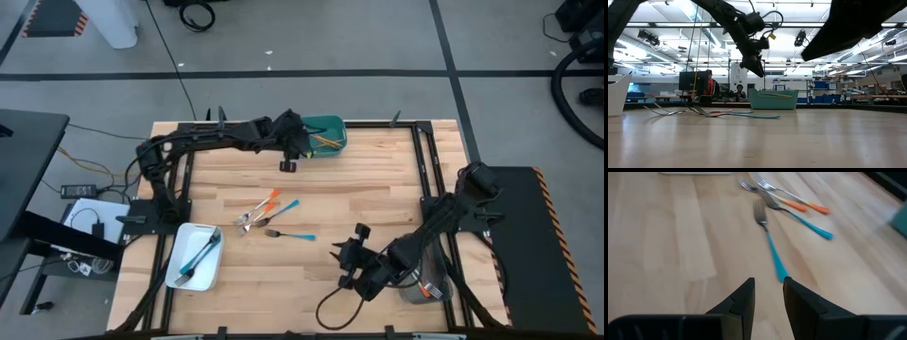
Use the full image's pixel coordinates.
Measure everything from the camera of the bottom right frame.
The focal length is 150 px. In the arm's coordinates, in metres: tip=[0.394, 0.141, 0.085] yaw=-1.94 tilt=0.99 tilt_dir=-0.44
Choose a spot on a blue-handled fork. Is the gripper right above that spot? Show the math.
Blue-handled fork: pixel (771, 244)
Spot straight below the gripper: (756, 318)
Gap right in the picture ≈ 0.025 m
Gap up in the picture ≈ 0.122 m
Picture right, in the arm's axes = (cos(yaw), sin(yaw)) = (cos(-1.94), sin(-1.94)) = (-0.361, -0.933)
Picture up, in the arm's axes = (-sin(yaw), cos(yaw)) = (0.933, -0.361)
Move = gap right × picture right + gap up × picture up = 0.025 × (-0.361, -0.933) + 0.122 × (0.933, -0.361) = (0.105, -0.067) m
Goal = tip + move = (0.394, 0.141) + (0.105, -0.067) = (0.499, 0.074) m
Distance to move = √(0.105² + (-0.067)²) = 0.125 m
Lined up (within 0.02 m)? 0.125 ≥ 0.02, so no
